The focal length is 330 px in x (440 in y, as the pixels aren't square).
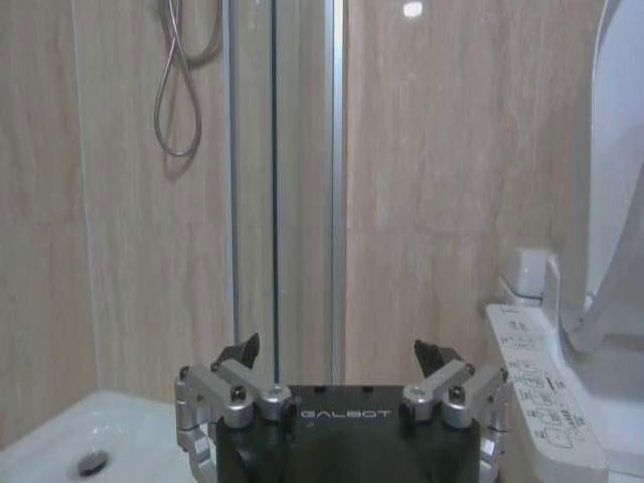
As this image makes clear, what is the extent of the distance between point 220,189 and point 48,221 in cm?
48.2

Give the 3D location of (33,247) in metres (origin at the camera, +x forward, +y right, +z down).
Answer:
(0.861, -0.769, 0.002)

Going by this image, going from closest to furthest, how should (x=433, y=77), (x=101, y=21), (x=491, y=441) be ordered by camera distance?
(x=491, y=441), (x=433, y=77), (x=101, y=21)

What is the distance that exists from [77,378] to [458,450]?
1.195 metres

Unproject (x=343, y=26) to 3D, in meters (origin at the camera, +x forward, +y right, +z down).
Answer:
(0.799, 0.047, -0.404)

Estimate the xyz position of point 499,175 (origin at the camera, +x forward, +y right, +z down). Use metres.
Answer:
(0.737, 0.399, -0.120)

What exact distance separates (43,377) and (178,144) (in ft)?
1.987

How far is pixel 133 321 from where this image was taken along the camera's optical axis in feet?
3.227

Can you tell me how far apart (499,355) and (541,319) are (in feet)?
0.359

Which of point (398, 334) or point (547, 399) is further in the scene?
point (398, 334)

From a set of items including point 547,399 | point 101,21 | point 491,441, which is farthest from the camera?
point 101,21

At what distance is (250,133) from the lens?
490 mm

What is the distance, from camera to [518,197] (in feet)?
2.400

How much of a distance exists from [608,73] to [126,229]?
1112 mm

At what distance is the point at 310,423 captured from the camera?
120 mm

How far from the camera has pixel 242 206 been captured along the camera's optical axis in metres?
0.515

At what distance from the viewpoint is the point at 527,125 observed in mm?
717

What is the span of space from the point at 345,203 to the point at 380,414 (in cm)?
72.3

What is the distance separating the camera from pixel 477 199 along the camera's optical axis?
752 mm

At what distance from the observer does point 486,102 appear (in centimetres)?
73.3

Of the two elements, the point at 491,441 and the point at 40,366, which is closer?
the point at 491,441

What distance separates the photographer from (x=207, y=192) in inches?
34.91
